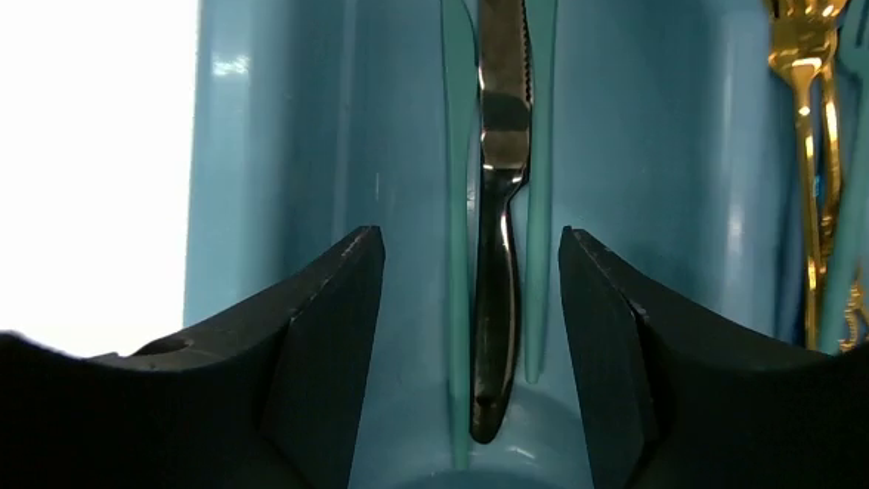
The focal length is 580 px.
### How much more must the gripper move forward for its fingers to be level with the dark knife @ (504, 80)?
84 mm

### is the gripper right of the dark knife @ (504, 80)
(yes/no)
no

